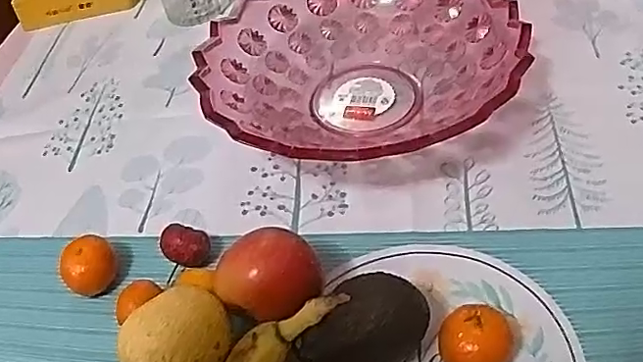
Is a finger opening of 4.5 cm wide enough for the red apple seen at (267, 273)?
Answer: Nope.
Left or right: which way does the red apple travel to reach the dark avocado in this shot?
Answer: right
